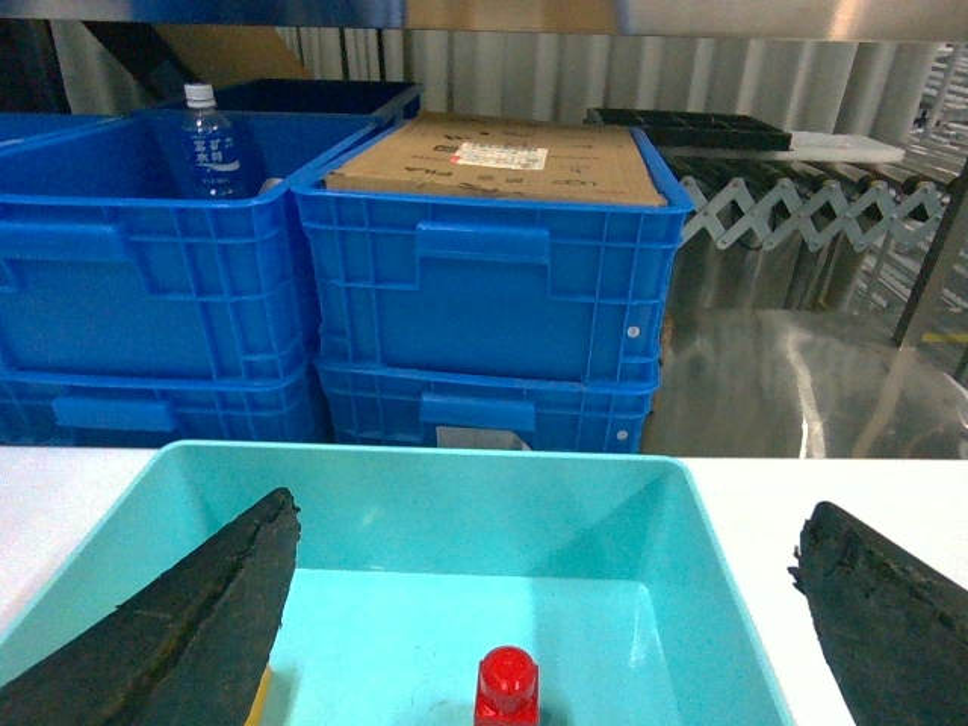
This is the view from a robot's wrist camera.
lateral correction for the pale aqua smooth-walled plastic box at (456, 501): Left.
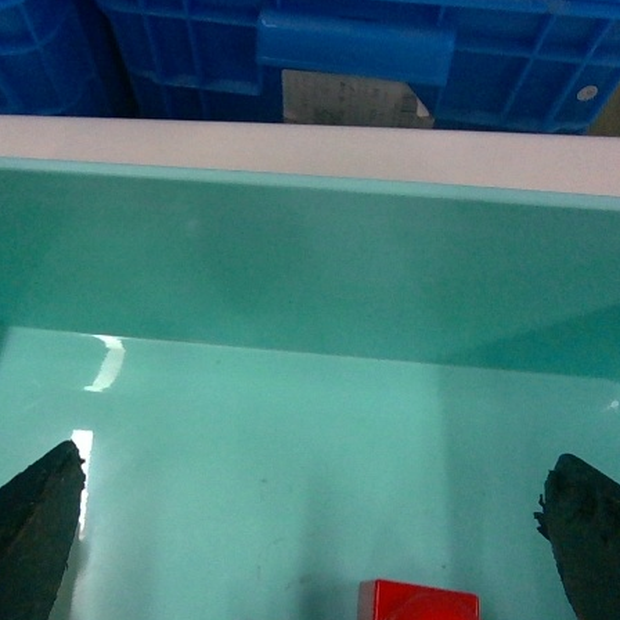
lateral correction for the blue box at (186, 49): Left.
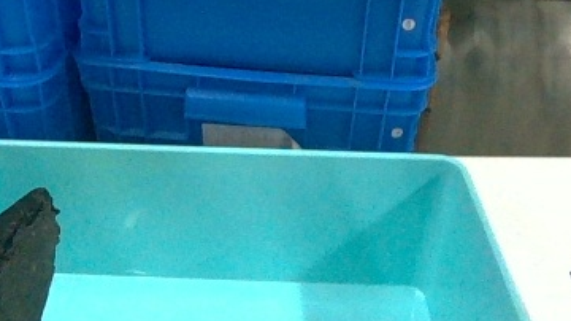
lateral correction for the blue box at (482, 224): Right.
